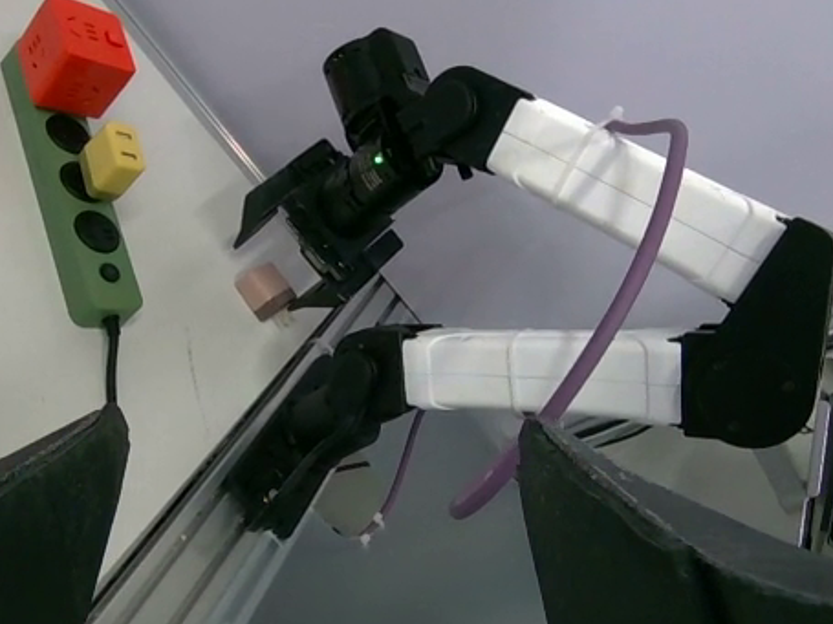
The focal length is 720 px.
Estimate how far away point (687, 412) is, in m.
0.413
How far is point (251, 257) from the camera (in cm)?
70.4
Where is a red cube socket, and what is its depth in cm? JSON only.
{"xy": [72, 48], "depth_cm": 50.8}
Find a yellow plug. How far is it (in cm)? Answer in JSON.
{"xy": [114, 156], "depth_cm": 51.1}
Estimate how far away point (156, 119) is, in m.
0.695
